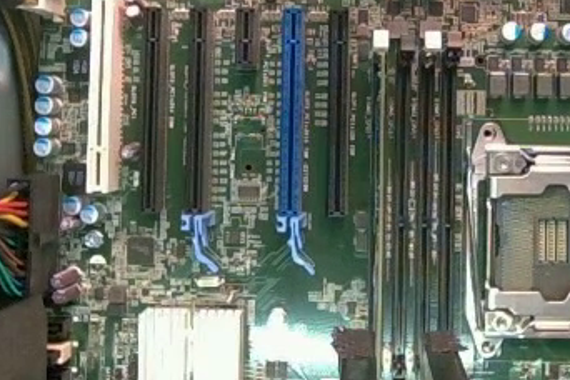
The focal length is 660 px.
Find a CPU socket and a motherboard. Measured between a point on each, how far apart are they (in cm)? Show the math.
CPU socket: at (555, 265), depth ≈ 28.8 cm
Motherboard: at (395, 132), depth ≈ 29.2 cm
Gap across the image ≈ 9.2 cm
Depth gap = 29.2 - 28.8 = 0.4 cm
Distance = √(gap across the image² + depth gap²) = √(9.2² + 0.4²) = 9.2 cm
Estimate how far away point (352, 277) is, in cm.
29.1
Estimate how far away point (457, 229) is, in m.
0.290
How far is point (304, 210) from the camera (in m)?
0.292
